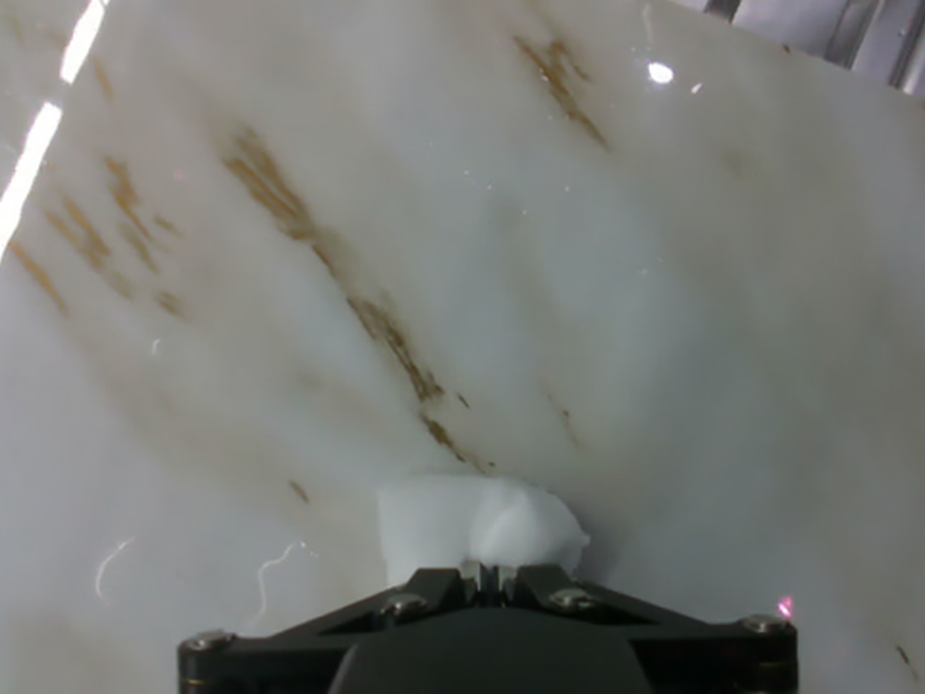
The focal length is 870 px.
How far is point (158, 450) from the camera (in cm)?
27.1
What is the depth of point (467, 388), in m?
0.272
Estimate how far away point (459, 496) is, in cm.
25.9
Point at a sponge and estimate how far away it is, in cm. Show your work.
Position in the image: (455, 519)
Endpoints: (380, 533), (574, 518)
Size in pixels = sqrt((574 - 380)**2 + (533 - 518)**2) = 195 px
Physical size ~ 6.0 cm
Distance from the camera = focal length * physical size / size in pixels = 870 * 6.0 / 195 = 26.8 cm
